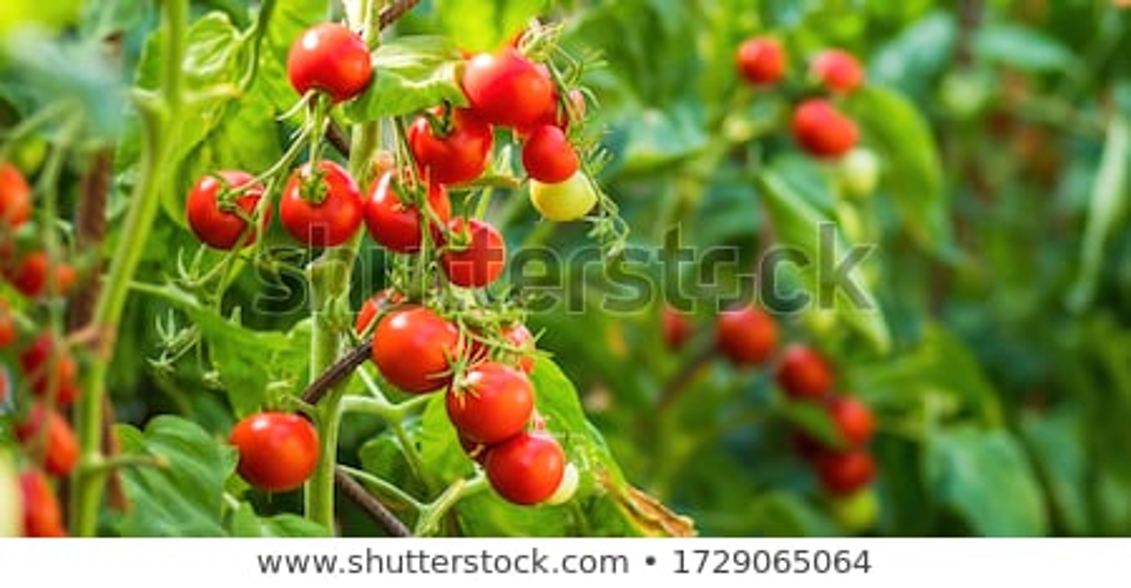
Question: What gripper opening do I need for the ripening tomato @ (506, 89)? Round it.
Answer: Probably around 3cm.

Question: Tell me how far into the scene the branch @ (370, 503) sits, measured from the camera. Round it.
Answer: 113cm, roughly.

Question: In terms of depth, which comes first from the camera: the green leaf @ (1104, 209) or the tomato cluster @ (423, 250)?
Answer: The tomato cluster is nearer the lens.

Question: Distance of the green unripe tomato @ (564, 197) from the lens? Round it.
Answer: The camera is 109cm from the green unripe tomato @ (564, 197).

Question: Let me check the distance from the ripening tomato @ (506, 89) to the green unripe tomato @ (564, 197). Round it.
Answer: 8cm

